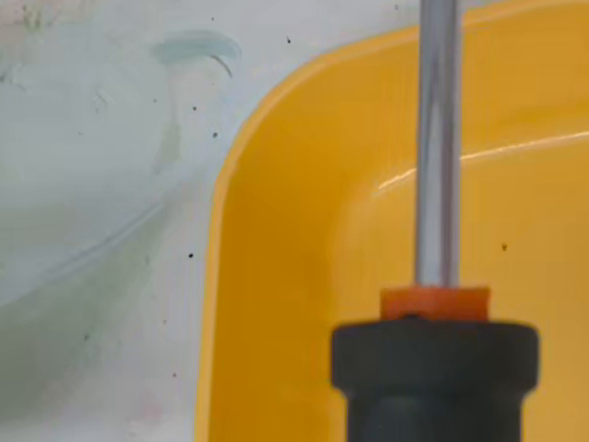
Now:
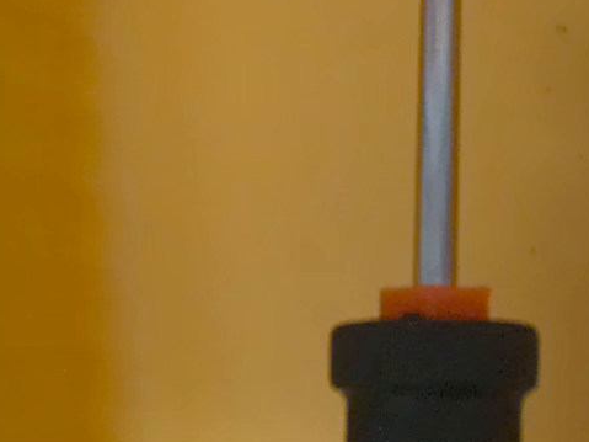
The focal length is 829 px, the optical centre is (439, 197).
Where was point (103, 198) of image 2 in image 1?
[334, 422]
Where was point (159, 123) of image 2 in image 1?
hidden
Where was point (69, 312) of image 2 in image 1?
out of view
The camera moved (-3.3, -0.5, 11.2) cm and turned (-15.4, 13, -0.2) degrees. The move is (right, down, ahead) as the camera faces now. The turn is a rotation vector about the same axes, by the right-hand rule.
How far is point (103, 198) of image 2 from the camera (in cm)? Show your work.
Same point in image 1: (334, 422)
Lens distortion: small, but non-square pixels can throw off triangulation
Depth by eye ≈ 17.1 cm
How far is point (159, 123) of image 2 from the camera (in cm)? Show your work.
Same point in image 1: hidden, so can't triangulate
Depth by eye ≈ 17.3 cm
